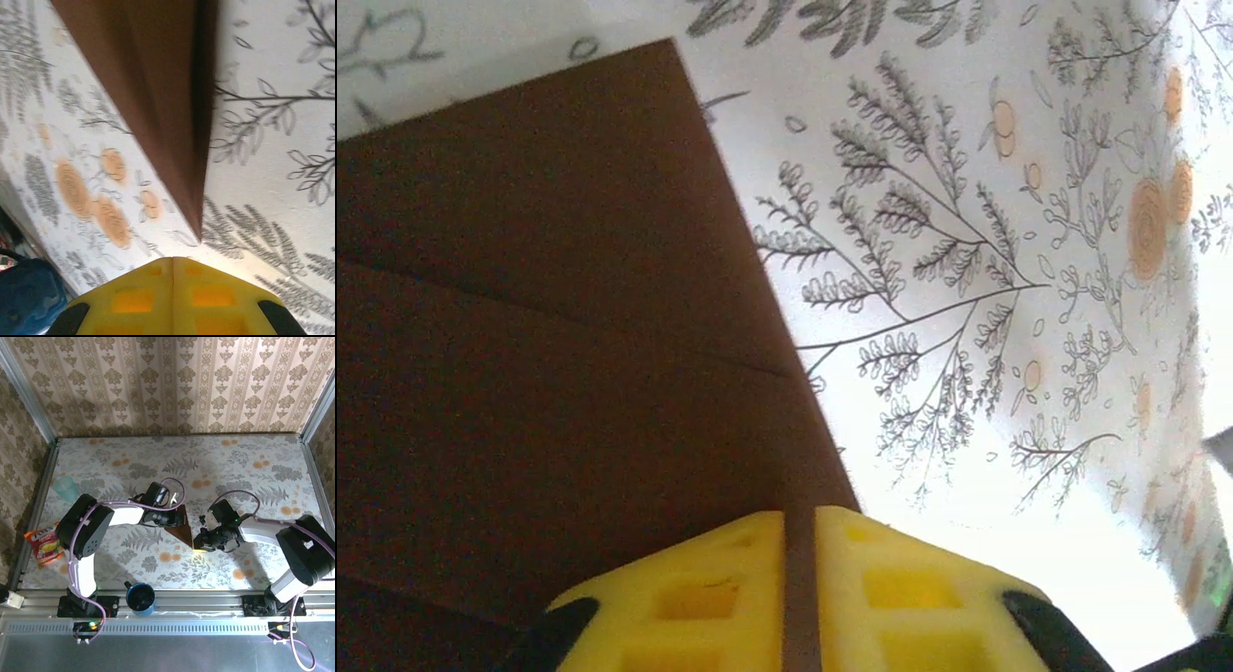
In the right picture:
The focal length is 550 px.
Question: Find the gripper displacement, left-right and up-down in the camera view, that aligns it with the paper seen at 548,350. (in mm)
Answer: left 32 mm and up 40 mm

